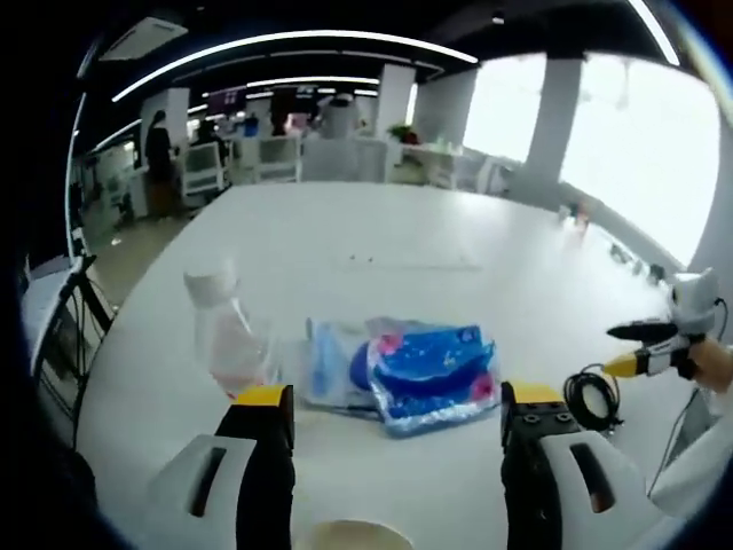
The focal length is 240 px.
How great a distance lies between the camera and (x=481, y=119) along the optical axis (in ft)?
10.356

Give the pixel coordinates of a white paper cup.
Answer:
(344, 536)

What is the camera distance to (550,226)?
0.894 m

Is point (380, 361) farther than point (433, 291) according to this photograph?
No

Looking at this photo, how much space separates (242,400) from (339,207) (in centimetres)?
64.2

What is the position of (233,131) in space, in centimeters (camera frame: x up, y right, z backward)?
(202.3, -211.0, -227.6)

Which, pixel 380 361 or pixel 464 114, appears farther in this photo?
pixel 464 114

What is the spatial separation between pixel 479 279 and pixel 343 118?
2.427m

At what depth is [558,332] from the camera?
1.159 ft

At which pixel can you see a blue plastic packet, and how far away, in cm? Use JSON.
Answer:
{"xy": [426, 372], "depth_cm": 22.8}

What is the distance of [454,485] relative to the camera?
0.544ft

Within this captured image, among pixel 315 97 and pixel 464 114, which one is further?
pixel 464 114

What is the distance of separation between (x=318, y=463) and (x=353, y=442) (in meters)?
0.041

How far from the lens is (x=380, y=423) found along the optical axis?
0.217 m

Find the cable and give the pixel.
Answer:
(596, 401)

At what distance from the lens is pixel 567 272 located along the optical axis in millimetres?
557

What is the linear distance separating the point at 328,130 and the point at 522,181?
2.434 meters

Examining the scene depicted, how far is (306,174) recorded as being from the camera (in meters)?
1.121

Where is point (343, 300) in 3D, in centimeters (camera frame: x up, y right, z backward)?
(-2.8, -7.0, -35.7)

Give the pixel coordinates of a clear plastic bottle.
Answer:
(223,342)

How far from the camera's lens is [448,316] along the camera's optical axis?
0.359 metres
